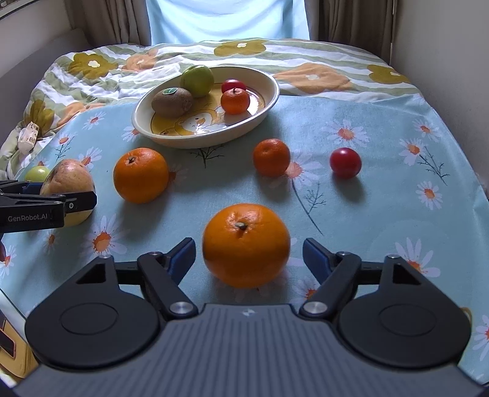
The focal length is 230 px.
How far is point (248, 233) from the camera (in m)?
0.119
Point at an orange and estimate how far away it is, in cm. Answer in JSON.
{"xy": [245, 240], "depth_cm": 11.7}
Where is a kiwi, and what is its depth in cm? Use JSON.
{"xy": [170, 102], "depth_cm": 27.4}
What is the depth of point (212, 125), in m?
0.277
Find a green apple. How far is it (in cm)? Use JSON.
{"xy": [197, 79], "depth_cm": 29.5}
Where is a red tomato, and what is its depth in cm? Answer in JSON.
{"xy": [345, 162], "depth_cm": 20.3}
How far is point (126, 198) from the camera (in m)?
0.201
